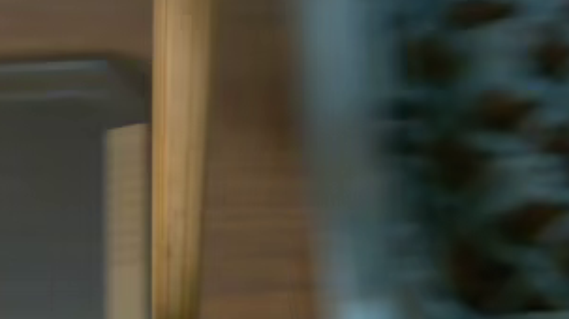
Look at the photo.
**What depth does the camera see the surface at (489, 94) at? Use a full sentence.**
The estimated depth of the surface at (489, 94) from the camera is 12.6 in.

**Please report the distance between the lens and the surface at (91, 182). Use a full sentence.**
By my estimate, the surface at (91, 182) is 12.0 in from the camera.

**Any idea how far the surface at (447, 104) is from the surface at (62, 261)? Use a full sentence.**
A string stretched from the surface at (447, 104) to the surface at (62, 261) would measure 8.1 in.

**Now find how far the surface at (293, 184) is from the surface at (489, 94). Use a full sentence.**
As the crow flies, the surface at (489, 94) to the surface at (293, 184) is 4.0 in.

